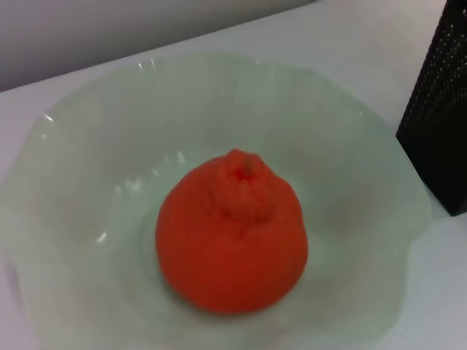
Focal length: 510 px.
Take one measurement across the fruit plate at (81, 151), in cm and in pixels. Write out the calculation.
True size ~ 21.4 cm
Edge pixels: (12, 164), (407, 279)
Apparent size = sqrt((407 - 12)**2 + (279 - 164)**2) = 411 px
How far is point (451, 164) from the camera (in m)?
0.316
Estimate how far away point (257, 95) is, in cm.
33.8
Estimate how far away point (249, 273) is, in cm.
25.9
